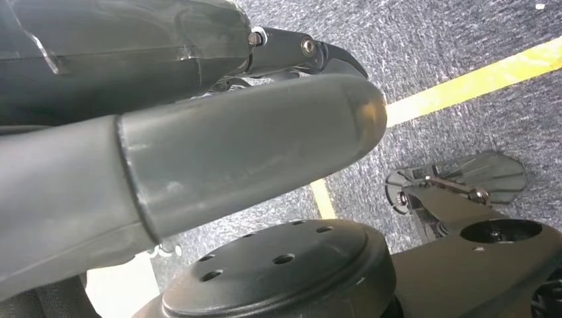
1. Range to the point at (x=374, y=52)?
60.8 centimetres
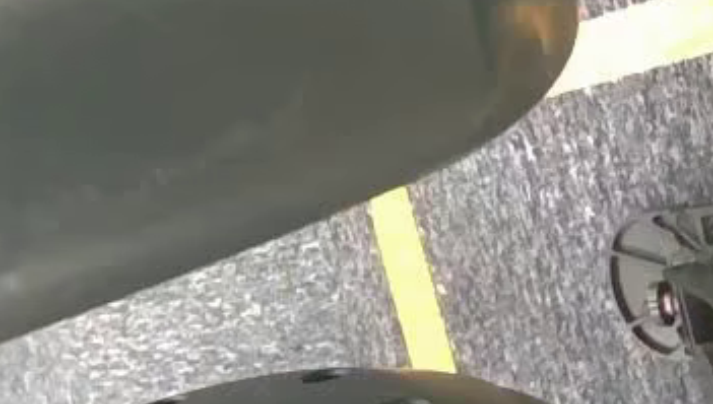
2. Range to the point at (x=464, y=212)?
71.3 centimetres
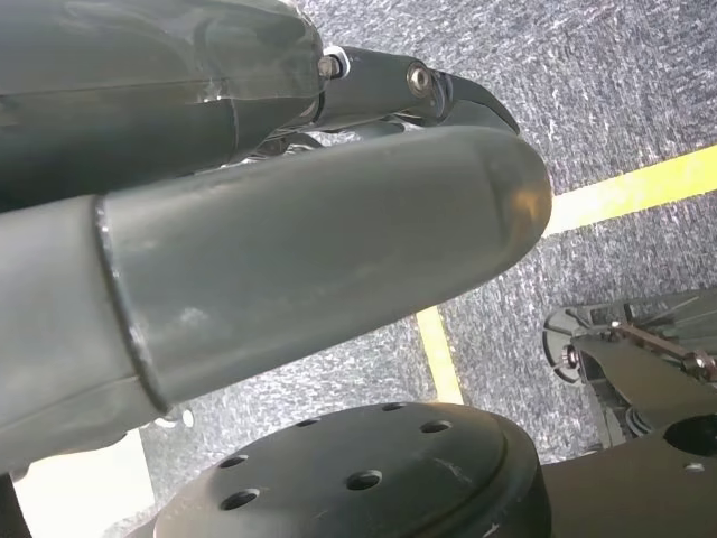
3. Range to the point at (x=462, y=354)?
72.0 centimetres
